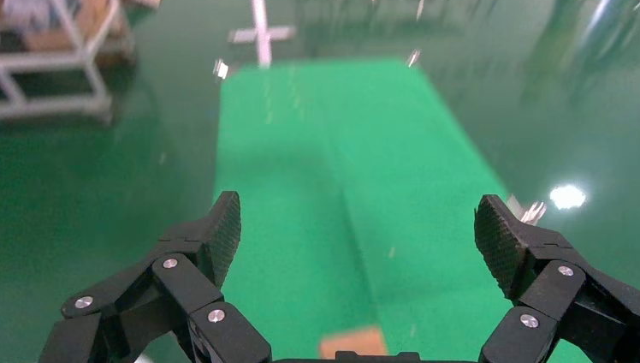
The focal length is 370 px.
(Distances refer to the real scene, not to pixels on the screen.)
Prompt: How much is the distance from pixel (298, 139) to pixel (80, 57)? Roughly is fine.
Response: Just about 1.25 metres.

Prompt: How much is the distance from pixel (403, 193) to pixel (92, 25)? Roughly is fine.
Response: Just about 1.72 metres.

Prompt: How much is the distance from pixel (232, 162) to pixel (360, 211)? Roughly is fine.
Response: Just about 0.33 metres.

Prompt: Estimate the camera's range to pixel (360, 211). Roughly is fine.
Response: Pixel (360, 211) sits about 0.73 metres away.

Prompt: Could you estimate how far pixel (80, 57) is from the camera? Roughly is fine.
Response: Roughly 1.60 metres.

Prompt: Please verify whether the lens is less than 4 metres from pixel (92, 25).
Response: Yes

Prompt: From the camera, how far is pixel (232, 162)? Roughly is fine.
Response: Close to 0.87 metres.

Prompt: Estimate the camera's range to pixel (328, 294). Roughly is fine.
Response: Maybe 0.62 metres.

